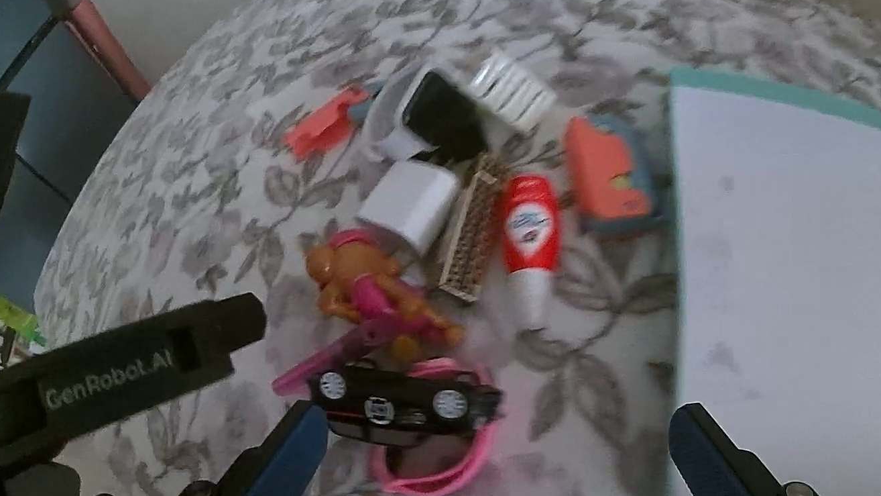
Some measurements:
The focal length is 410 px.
Operator: To set a cup down right next to the teal-rimmed white tray at pixel (823, 254), which side of the image should it go on, right or left? Answer in JSON.
Robot: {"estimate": "right"}
Operator: Scrolling through this picture from its lower end, which of the beige strip or the black toy car do you come across first? Answer in JSON.
Robot: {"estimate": "the black toy car"}
